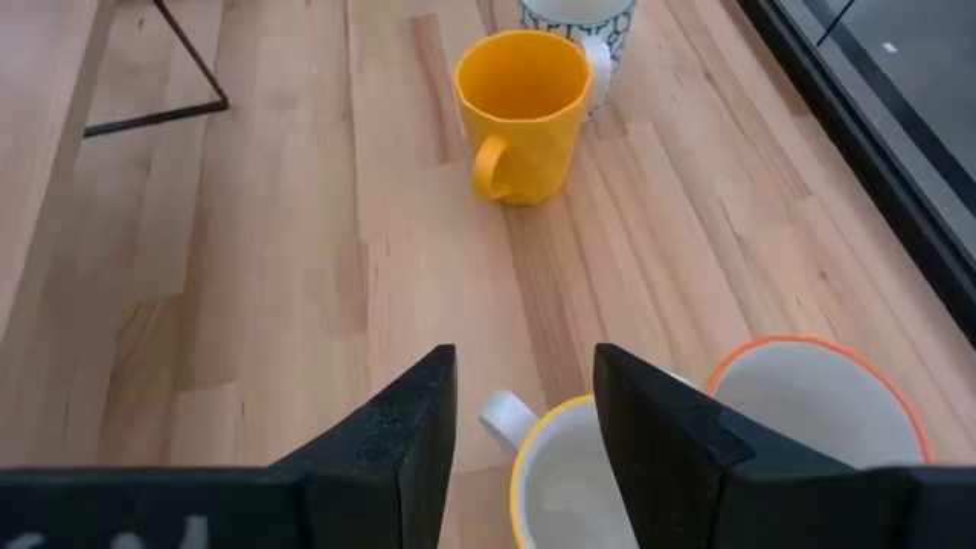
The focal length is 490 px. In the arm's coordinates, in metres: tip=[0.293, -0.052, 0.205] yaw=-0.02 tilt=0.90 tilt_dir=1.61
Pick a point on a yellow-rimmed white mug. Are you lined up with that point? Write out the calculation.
Yellow-rimmed white mug: pixel (568, 510)
Spot straight below the gripper: (535, 457)
Gap right in the picture ≈ 0.016 m
Gap up in the picture ≈ -0.014 m
Picture right, in the arm's axes = (cos(yaw), sin(yaw)) = (cos(-0.02), sin(-0.02)) = (1.000, -0.020)
Picture up, in the arm's axes = (-sin(yaw), cos(yaw)) = (0.020, 1.000)
Move = gap right × picture right + gap up × picture up = 0.016 × (1.000, -0.020) + (-0.014) × (0.020, 1.000) = (0.016, -0.014) m
Goal = tip + move = (0.293, -0.052) + (0.016, -0.014) = (0.309, -0.066) m
Distance to move = √(0.016² + (-0.014)²) = 0.021 m
Lined up (within 0.02 m)? 0.021 ≥ 0.02, so no
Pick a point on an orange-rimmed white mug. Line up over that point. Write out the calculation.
Orange-rimmed white mug: pixel (790, 380)
Spot straight below the gripper: (535, 457)
Gap right in the picture ≈ 0.119 m
Gap up in the picture ≈ 0.034 m
Picture right, in the arm's axes = (cos(yaw), sin(yaw)) = (cos(-0.02), sin(-0.02)) = (1.000, -0.020)
Picture up, in the arm's axes = (-sin(yaw), cos(yaw)) = (0.020, 1.000)
Move = gap right × picture right + gap up × picture up = 0.119 × (1.000, -0.020) + 0.034 × (0.020, 1.000) = (0.120, 0.032) m
Goal = tip + move = (0.293, -0.052) + (0.120, 0.032) = (0.413, -0.020) m
Distance to move = √(0.120² + 0.032²) = 0.124 m
Lined up to begin with (within 0.02 m)? 0.124 ≥ 0.02, so no
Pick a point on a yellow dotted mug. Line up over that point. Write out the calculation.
Yellow dotted mug: pixel (526, 75)
Spot straight below the gripper: (535, 457)
Gap right in the picture ≈ 0.008 m
Gap up in the picture ≈ 0.270 m
Picture right, in the arm's axes = (cos(yaw), sin(yaw)) = (cos(-0.02), sin(-0.02)) = (1.000, -0.020)
Picture up, in the arm's axes = (-sin(yaw), cos(yaw)) = (0.020, 1.000)
Move = gap right × picture right + gap up × picture up = 0.008 × (1.000, -0.020) + 0.270 × (0.020, 1.000) = (0.013, 0.270) m
Goal = tip + move = (0.293, -0.052) + (0.013, 0.270) = (0.306, 0.218) m
Distance to move = √(0.013² + 0.270²) = 0.270 m
Lined up to begin with (within 0.02 m)? 0.270 ≥ 0.02, so no
